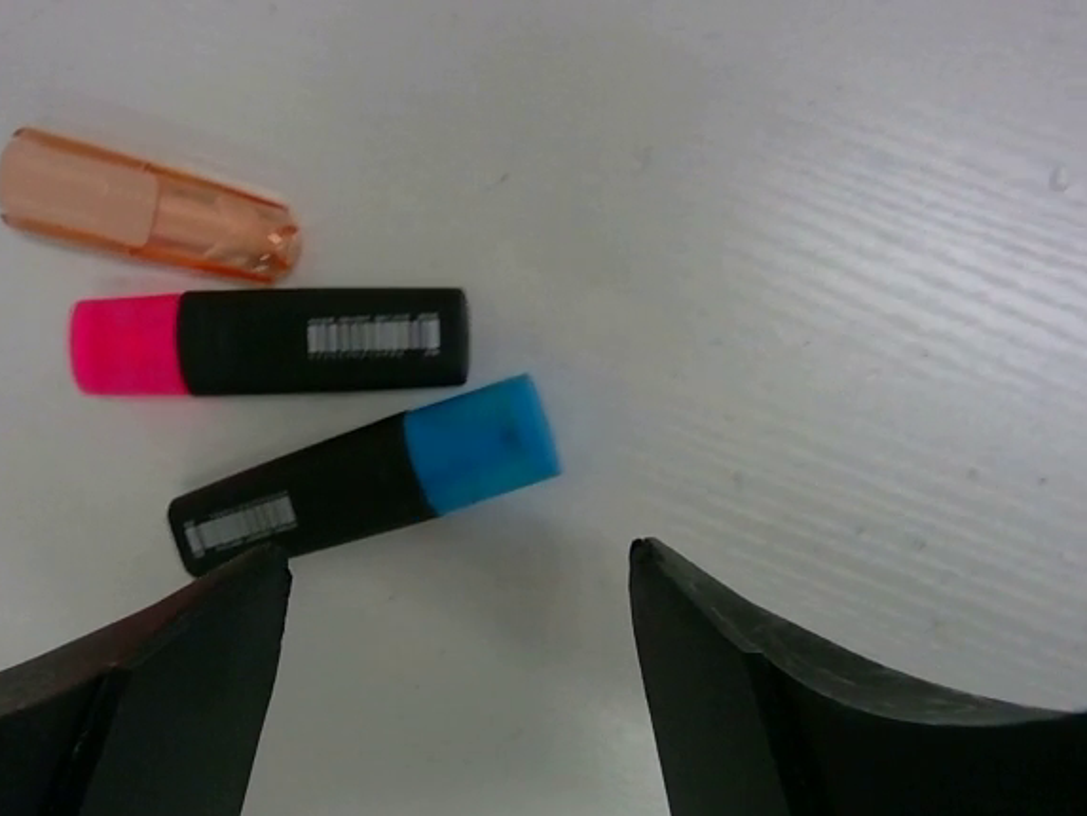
Query: To retreat from the pink highlighter located at (272, 342), should a gripper at the image's centre head right or left in the picture?
Result: right
Query: Sweeping your eyes across from the right edge, would the translucent orange cap located at (148, 204) be seen before or after the midpoint?
Result: after
Query: Putting the translucent orange cap located at (148, 204) and the blue highlighter located at (370, 471) in a lunchbox without changing their sideways order in the image, on which side does the blue highlighter located at (370, 471) end up: right or left?
Result: right
